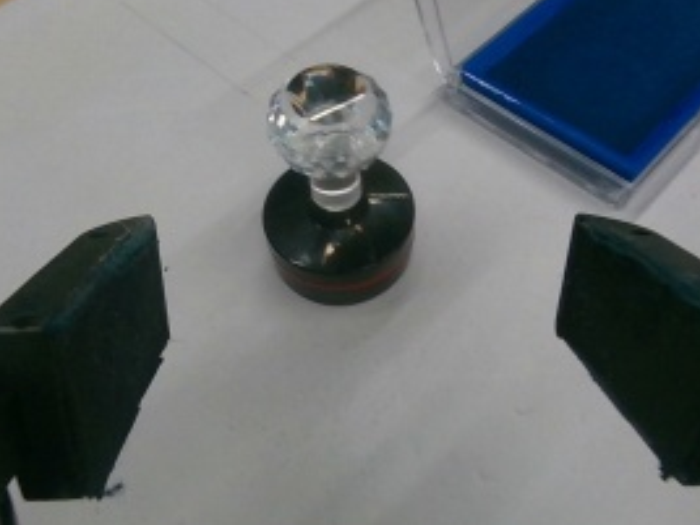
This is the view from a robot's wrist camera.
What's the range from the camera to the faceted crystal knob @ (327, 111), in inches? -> 6.0 in.
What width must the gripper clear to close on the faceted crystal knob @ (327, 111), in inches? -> 1.3 in.
